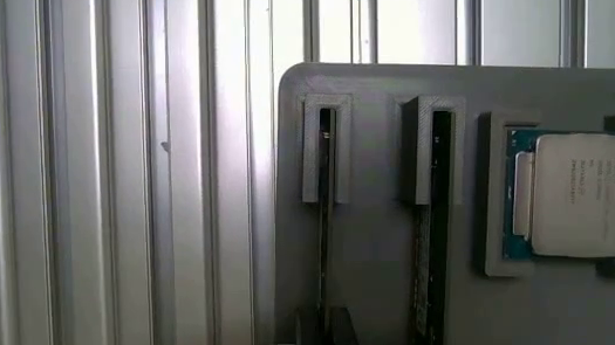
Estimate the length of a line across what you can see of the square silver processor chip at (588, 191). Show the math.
Real size ≈ 4.2 cm
Opposite edges: (585, 257), (591, 134)
Size in the image = sqrt((591 - 585)^2 + (257 - 134)^2) = 123 px
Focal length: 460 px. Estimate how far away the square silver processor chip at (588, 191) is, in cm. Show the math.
Distance = focal length * real size / size in the image = 460 * 4.2 / 123 = 15.7 cm
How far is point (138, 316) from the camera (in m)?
0.183
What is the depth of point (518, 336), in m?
0.172
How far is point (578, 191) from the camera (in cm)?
15.5
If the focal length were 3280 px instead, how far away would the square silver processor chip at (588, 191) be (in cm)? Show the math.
Distance = focal length * real size / size in the image = 3280 * 4.2 / 123 = 112.0 cm
